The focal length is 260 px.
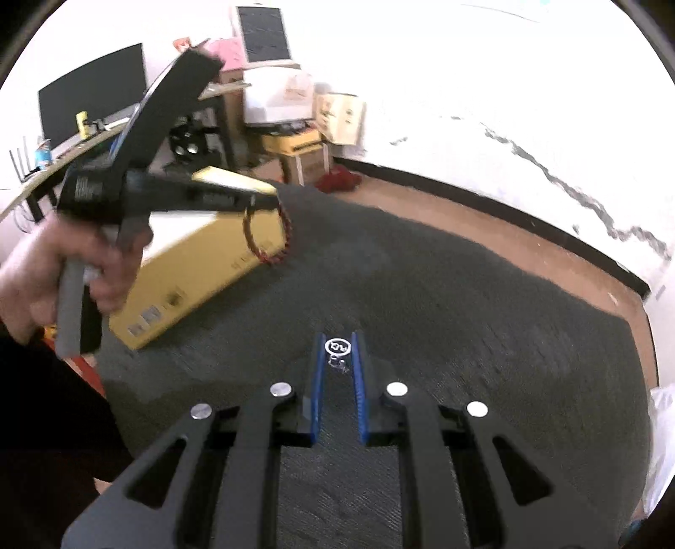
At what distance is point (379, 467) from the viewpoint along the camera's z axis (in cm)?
19.1

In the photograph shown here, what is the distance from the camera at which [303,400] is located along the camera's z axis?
77 millimetres

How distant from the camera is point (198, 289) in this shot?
324 mm

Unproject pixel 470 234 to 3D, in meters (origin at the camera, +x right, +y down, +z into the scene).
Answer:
(0.675, -0.217, 1.197)

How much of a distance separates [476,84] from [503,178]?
0.550m

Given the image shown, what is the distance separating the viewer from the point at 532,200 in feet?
3.664

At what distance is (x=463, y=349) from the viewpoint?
0.912ft

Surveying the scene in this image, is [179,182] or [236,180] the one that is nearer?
[179,182]

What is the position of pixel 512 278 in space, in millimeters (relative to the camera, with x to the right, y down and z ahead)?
(284, 3, 356)

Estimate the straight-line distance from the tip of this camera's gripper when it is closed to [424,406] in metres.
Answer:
0.066

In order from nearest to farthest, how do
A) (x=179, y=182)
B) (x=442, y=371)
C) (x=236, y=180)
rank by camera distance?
1. (x=179, y=182)
2. (x=442, y=371)
3. (x=236, y=180)

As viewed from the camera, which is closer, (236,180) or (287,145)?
(236,180)

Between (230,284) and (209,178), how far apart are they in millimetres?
266

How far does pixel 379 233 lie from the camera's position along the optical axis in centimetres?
45.2

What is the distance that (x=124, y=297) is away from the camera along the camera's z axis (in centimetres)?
13.8

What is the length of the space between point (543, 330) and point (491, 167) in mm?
1265

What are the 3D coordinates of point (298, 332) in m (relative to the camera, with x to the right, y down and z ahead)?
(-0.049, 0.068, 0.309)

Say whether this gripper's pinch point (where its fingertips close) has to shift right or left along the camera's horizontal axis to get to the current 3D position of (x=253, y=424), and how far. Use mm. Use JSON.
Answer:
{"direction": "left", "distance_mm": 25}

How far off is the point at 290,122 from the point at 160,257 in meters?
1.297

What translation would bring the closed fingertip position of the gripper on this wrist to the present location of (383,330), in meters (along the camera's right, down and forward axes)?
(0.052, 0.029, 0.177)

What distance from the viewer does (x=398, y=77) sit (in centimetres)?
115.1

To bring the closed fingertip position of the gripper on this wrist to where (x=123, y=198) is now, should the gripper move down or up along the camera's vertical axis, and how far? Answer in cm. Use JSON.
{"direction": "up", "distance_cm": 7.6}

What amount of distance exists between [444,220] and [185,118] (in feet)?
5.104

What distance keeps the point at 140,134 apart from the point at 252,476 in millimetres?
153

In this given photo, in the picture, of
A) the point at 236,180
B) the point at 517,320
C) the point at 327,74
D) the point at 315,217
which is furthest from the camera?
the point at 327,74

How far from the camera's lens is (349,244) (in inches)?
17.02

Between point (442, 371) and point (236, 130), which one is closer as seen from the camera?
point (442, 371)
